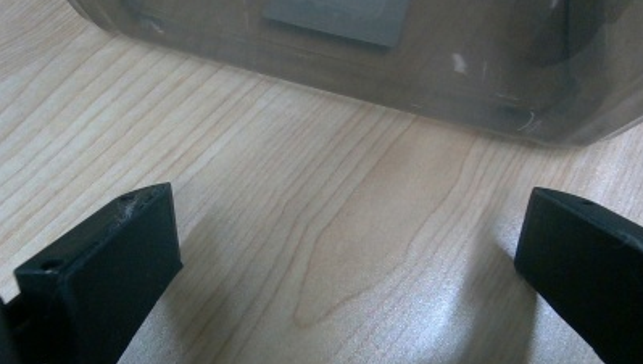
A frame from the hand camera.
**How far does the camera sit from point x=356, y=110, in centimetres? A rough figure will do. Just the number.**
12

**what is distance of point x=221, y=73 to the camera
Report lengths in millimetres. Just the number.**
124

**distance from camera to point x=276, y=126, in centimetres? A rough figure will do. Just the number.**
11

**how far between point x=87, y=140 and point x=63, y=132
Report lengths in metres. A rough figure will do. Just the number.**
0.01

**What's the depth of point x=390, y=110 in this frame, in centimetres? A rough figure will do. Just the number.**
12

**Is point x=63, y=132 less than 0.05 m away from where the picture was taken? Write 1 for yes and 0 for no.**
0

